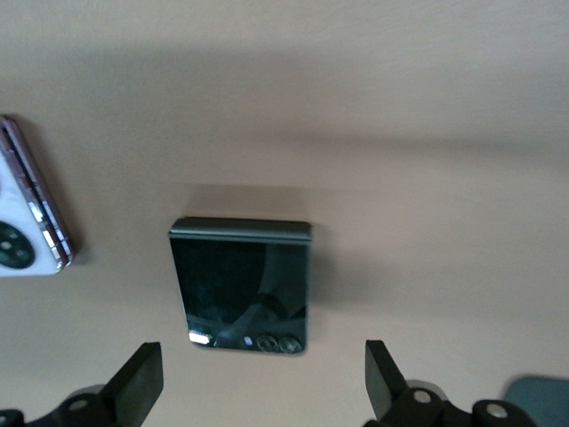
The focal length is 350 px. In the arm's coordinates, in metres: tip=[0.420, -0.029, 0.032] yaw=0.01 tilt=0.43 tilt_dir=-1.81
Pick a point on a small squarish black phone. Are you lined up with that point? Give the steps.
Small squarish black phone: pixel (243, 285)
Spot straight below the gripper: (272, 313)
Offset right in the image ≈ -0.015 m
Offset up in the image ≈ 0.018 m
Image right, in the arm's axes = (cos(yaw), sin(yaw)) = (cos(0.01), sin(0.01)) = (1.000, 0.010)
Image up, in the arm's axes = (-sin(yaw), cos(yaw)) = (-0.010, 1.000)
Move = offset right * image right + offset up * image up = -0.015 * (1.000, 0.010) + 0.018 * (-0.010, 1.000) = (-0.015, 0.018) m
Goal = tip + move = (0.420, -0.029) + (-0.015, 0.018) = (0.405, -0.011) m
Distance to move = sqrt((-0.015)^2 + 0.018^2) = 0.023 m
Lined up (within 0.02 m)? 0.023 >= 0.02, so no
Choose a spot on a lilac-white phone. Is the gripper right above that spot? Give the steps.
Lilac-white phone: pixel (28, 223)
Spot straight below the gripper: (272, 313)
Offset right in the image ≈ -0.124 m
Offset up in the image ≈ 0.050 m
Image right, in the arm's axes = (cos(yaw), sin(yaw)) = (cos(0.01), sin(0.01)) = (1.000, 0.010)
Image up, in the arm's axes = (-sin(yaw), cos(yaw)) = (-0.010, 1.000)
Move = offset right * image right + offset up * image up = -0.124 * (1.000, 0.010) + 0.050 * (-0.010, 1.000) = (-0.124, 0.049) m
Goal = tip + move = (0.420, -0.029) + (-0.124, 0.049) = (0.296, 0.020) m
Distance to move = sqrt((-0.124)^2 + 0.049^2) = 0.133 m
Lined up (within 0.02 m)? 0.133 >= 0.02, so no
